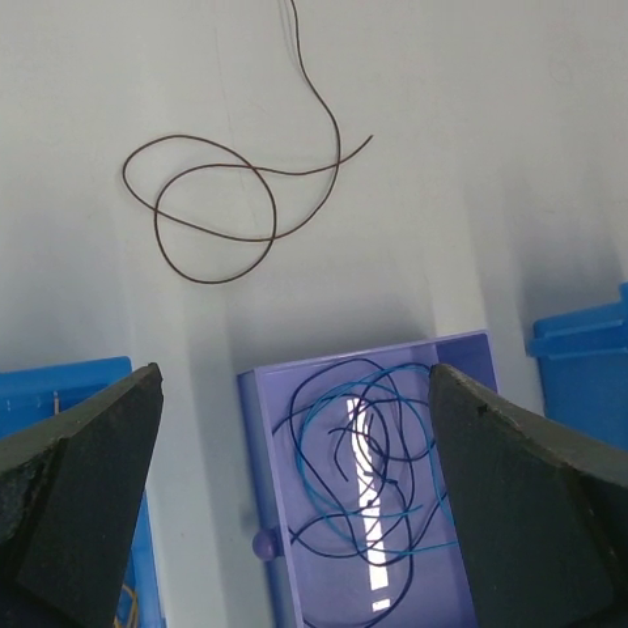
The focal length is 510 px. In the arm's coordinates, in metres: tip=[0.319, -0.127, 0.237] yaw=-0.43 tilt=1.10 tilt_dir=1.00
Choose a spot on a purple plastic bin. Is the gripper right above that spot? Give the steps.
Purple plastic bin: at (318, 592)
Going straight down, the gripper lands at: (212, 405)
Offset right in the image ≈ 0.078 m
Offset up in the image ≈ -0.130 m
Image right, in the arm's axes = (cos(yaw), sin(yaw)) = (cos(-0.43), sin(-0.43)) = (0.909, -0.417)
Image up, in the arm's axes = (-sin(yaw), cos(yaw)) = (0.417, 0.909)
Move = offset right × image right + offset up × image up = 0.078 × (0.909, -0.417) + (-0.130) × (0.417, 0.909) = (0.017, -0.151) m
Target = tip + move = (0.319, -0.127) + (0.017, -0.151) = (0.336, -0.278) m
Distance to move = √(0.017² + (-0.151)²) = 0.152 m
Lined up (within 0.02 m)? 0.152 ≥ 0.02, so no
